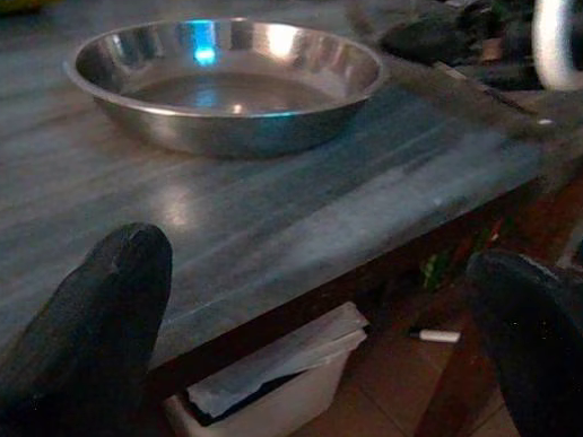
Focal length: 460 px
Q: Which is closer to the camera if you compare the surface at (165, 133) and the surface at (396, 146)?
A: the surface at (165, 133)
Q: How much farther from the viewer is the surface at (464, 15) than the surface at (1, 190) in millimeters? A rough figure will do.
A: 81 millimeters
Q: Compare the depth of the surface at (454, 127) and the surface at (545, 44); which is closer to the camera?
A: the surface at (545, 44)
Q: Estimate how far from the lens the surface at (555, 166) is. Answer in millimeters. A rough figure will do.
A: 255 millimeters
